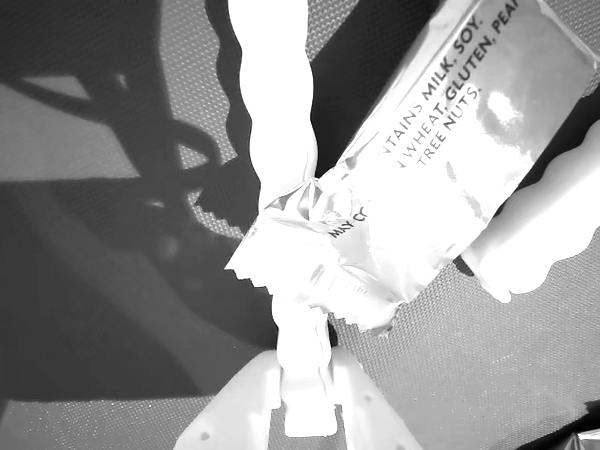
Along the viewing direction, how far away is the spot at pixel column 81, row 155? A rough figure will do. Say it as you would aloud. ten centimetres
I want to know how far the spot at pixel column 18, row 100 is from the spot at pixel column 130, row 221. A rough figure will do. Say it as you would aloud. four centimetres
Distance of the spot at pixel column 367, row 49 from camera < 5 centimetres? no
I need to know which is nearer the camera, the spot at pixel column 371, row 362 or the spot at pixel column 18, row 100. the spot at pixel column 18, row 100
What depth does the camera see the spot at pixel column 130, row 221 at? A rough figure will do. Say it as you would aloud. ten centimetres
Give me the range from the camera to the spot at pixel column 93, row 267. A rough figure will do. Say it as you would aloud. eleven centimetres
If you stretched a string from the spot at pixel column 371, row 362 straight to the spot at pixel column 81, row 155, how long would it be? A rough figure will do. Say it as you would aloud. twelve centimetres
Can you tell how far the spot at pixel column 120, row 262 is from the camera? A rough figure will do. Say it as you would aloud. eleven centimetres
